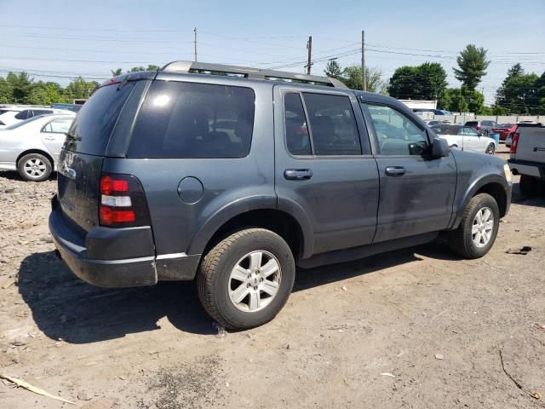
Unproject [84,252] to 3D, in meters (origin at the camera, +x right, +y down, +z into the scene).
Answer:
(-1.28, 0.33, 3.01)

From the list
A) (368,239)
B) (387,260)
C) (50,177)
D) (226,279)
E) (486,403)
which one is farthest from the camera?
(50,177)

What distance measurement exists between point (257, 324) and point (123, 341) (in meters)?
1.02

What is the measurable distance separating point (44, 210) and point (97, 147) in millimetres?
4411

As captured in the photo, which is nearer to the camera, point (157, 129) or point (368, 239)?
point (157, 129)

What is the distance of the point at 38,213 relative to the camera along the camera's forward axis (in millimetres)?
6633

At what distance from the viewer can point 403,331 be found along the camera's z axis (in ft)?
11.5

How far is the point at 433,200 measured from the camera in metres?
4.56

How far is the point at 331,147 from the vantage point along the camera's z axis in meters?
3.84

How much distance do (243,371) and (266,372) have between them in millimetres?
149

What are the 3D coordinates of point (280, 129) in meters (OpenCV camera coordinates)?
(0.06, -0.60, 3.51)

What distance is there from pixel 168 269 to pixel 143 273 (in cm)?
17

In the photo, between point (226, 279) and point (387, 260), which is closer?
point (226, 279)

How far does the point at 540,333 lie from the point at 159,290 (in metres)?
3.29

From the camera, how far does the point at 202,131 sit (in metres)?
3.16

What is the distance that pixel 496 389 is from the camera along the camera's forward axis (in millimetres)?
2777

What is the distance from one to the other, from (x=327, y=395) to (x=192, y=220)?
144 centimetres

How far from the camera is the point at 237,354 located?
10.3 ft

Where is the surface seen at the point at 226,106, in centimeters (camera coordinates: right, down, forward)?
(-35, -74, 332)

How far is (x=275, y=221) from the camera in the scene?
3.72m

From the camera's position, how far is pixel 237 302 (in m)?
3.36

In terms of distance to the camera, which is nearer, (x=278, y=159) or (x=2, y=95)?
(x=278, y=159)

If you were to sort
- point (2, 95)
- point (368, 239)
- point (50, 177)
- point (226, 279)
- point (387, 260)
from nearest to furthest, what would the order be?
point (226, 279)
point (368, 239)
point (387, 260)
point (50, 177)
point (2, 95)
